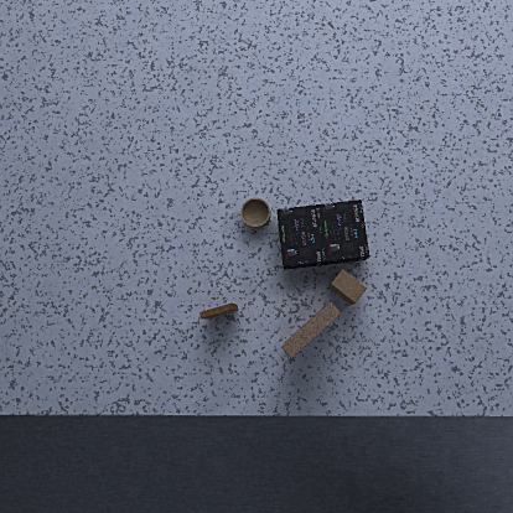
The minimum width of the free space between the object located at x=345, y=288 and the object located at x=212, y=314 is 146 millimetres.
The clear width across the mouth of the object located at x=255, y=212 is 43 millimetres.
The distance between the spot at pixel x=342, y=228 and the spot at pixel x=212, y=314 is 231 millimetres.
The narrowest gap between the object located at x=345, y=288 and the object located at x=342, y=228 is 16 millimetres.
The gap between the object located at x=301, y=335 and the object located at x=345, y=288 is 26 millimetres.
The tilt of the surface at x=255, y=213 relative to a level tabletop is 0 deg.
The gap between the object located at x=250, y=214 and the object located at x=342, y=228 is 11 millimetres.
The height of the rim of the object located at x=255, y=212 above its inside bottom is 17 millimetres.
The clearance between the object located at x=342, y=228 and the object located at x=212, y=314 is 92 millimetres.
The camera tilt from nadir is 10 deg.
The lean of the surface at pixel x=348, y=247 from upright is 90 deg.
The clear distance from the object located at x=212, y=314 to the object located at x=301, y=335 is 87 millimetres.
